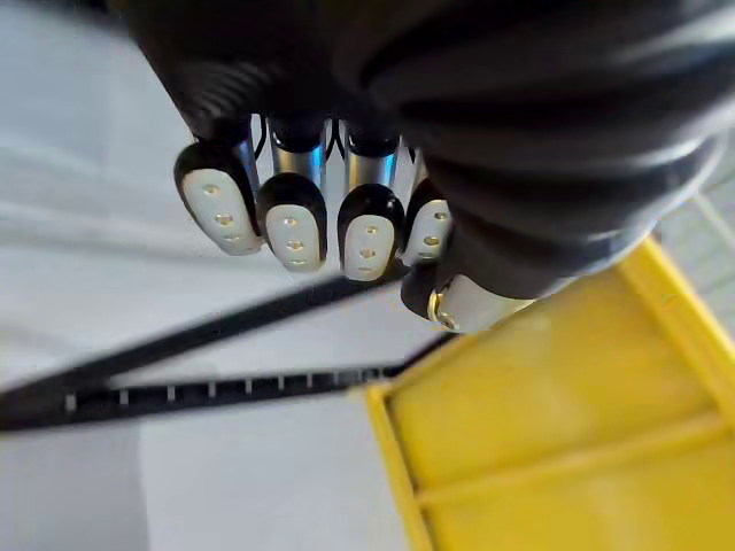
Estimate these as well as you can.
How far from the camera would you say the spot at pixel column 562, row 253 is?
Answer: 7.1 cm.
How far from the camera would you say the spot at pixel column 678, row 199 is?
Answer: 6.1 cm.
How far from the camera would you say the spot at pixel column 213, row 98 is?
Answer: 7.6 cm.
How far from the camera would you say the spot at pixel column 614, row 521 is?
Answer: 22.9 cm.
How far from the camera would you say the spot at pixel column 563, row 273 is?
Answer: 7.5 cm.
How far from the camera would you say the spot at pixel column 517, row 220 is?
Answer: 6.8 cm.
